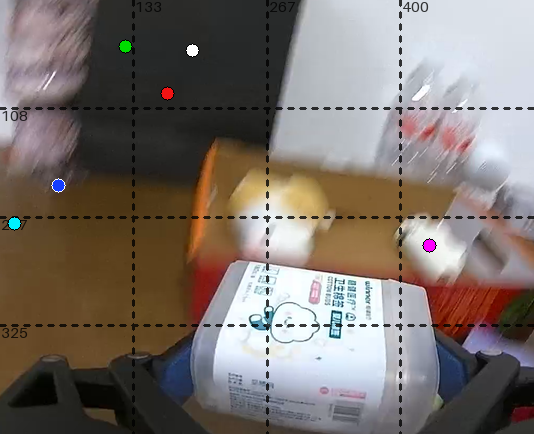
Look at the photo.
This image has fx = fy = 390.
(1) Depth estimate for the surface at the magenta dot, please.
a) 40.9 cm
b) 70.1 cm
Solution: a) 40.9 cm
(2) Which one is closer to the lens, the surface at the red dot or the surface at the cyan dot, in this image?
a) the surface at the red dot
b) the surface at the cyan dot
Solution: b) the surface at the cyan dot
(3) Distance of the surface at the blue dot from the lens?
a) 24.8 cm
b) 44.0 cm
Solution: b) 44.0 cm
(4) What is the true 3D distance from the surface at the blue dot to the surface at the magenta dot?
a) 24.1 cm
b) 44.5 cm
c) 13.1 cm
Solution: b) 44.5 cm
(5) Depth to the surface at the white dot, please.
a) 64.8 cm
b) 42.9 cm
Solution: b) 42.9 cm
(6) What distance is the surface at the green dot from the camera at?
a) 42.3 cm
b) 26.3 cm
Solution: a) 42.3 cm
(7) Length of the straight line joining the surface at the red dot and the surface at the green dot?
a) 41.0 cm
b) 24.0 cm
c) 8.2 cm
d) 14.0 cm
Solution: c) 8.2 cm
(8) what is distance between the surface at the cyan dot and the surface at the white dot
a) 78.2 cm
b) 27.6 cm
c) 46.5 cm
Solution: b) 27.6 cm
